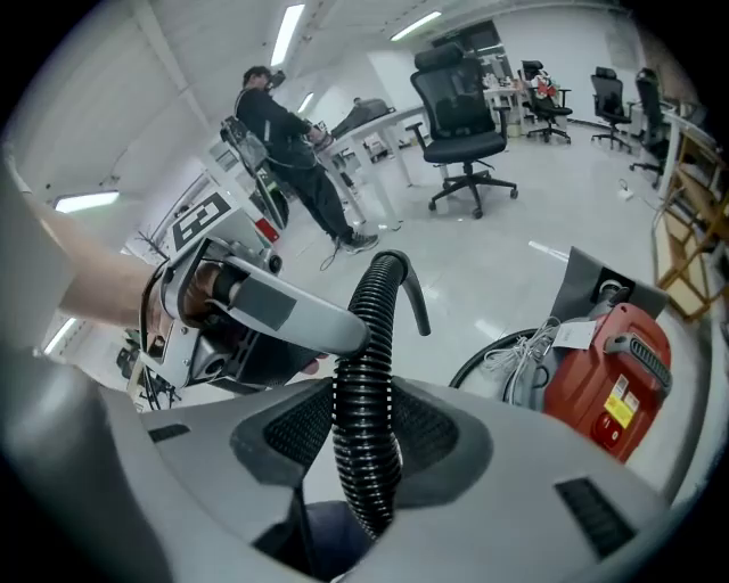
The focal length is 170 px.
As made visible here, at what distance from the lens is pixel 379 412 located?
0.314 ft

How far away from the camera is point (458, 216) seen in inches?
40.95

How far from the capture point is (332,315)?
8.8cm

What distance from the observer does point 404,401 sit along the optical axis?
8.8 cm

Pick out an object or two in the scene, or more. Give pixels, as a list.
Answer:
- person (289, 137)

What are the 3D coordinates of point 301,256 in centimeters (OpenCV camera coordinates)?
(-73.3, -46.0, 194.2)

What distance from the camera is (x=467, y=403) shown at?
0.064 metres

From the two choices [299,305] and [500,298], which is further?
[500,298]

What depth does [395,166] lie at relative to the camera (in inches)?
95.24

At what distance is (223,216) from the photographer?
0.309ft

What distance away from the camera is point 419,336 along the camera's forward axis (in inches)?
28.45

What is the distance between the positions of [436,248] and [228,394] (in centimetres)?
199.9

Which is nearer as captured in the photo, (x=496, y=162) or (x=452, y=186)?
(x=452, y=186)

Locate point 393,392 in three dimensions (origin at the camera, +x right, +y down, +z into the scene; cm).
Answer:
(1.9, 6.1, 9.9)

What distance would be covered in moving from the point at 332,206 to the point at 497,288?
109.6cm

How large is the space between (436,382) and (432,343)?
0.160 meters

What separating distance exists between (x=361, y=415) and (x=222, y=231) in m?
0.154

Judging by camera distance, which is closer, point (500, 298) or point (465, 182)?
point (500, 298)
